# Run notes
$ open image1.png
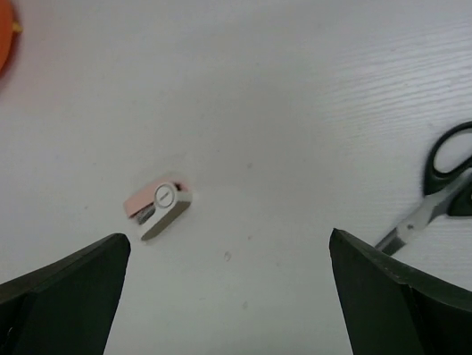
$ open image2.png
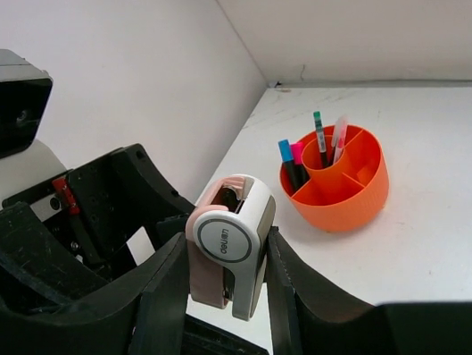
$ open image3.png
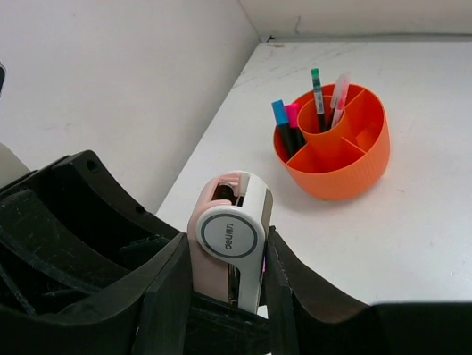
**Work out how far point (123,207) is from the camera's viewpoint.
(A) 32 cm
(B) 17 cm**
B

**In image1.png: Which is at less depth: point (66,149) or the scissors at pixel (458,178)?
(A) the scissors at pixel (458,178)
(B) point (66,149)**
A

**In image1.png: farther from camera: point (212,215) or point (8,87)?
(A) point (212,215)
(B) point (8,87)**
B

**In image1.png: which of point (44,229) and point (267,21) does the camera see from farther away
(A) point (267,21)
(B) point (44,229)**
B

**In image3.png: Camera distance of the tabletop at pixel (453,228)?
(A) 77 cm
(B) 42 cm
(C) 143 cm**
B

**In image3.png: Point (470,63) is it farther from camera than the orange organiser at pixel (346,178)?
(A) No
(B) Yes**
B

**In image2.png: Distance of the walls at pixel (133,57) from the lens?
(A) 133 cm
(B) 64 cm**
B

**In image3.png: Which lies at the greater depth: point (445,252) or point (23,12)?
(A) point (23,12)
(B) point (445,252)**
A

